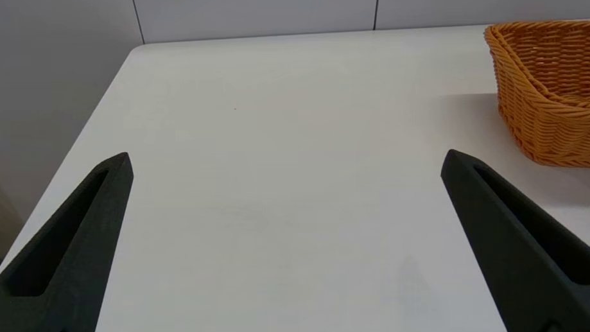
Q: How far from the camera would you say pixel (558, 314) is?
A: Somewhere near 3.1 in.
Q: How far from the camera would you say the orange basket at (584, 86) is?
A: Somewhere near 21.9 in.
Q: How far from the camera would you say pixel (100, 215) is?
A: Somewhere near 3.6 in.
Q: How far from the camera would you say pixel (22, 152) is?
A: Somewhere near 33.9 in.
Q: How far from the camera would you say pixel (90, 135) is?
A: Somewhere near 19.7 in.
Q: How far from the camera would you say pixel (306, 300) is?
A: Somewhere near 12.6 in.
